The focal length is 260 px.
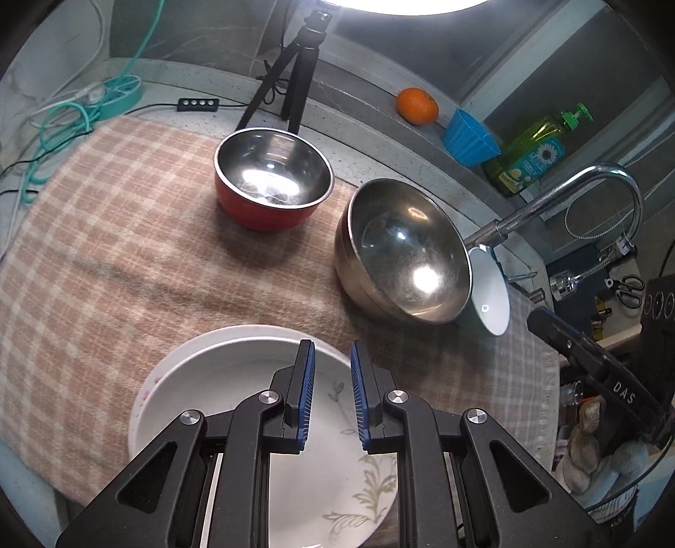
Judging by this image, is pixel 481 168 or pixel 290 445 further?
pixel 481 168

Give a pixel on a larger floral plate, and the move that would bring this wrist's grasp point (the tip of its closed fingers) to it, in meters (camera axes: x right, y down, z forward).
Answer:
(359, 476), offset (0.020, 0.115, 0.025)

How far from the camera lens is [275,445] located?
0.213ft

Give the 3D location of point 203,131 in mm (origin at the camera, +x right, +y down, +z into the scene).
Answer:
(-186, -214, 294)

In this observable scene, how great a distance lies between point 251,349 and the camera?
150 millimetres

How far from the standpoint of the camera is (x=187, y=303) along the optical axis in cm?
18.6

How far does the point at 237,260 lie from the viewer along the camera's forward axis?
21.7 centimetres

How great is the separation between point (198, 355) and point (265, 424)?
0.09 meters

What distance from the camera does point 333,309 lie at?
0.23m

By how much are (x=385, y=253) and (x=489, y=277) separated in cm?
16.4

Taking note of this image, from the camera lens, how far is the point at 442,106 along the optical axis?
402mm

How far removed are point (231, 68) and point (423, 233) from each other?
400 millimetres

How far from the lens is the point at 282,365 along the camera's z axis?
0.17m

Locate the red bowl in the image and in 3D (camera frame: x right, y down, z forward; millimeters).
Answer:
(272, 179), at (-63, -104, 250)

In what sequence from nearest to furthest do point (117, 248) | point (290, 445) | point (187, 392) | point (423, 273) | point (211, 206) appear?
point (290, 445)
point (187, 392)
point (117, 248)
point (211, 206)
point (423, 273)

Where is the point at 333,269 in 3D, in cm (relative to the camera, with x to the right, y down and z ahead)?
(0.0, -1.1, 25.5)

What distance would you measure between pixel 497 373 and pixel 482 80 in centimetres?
53.4

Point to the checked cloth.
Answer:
(106, 261)

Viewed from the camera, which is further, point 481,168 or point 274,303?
point 481,168

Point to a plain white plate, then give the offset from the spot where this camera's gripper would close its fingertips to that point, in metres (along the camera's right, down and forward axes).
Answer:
(236,380), offset (-0.063, 0.031, 0.023)

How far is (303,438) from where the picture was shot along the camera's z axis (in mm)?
67
